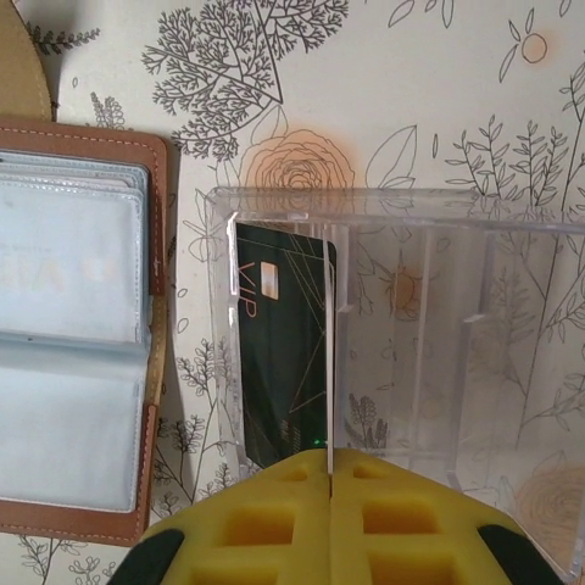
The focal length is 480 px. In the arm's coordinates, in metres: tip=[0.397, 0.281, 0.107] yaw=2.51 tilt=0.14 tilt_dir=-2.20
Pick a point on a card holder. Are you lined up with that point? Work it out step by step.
Card holder: pixel (38, 317)
Spot straight below the gripper: (324, 315)
Offset right in the image ≈ -0.105 m
Offset up in the image ≈ 0.004 m
Image right, in the arm's axes = (cos(yaw), sin(yaw)) = (cos(2.51), sin(2.51)) = (-0.807, 0.590)
Image up, in the arm's axes = (-sin(yaw), cos(yaw)) = (-0.590, -0.807)
Move = offset right × image right + offset up × image up = -0.105 × (-0.807, 0.590) + 0.004 × (-0.590, -0.807) = (0.082, -0.065) m
New position = tip + move = (0.397, 0.281) + (0.082, -0.065) = (0.479, 0.216) m
Length of the move = √(0.082² + (-0.065)²) = 0.105 m
Lined up (within 0.02 m)? 0.105 ≥ 0.02, so no
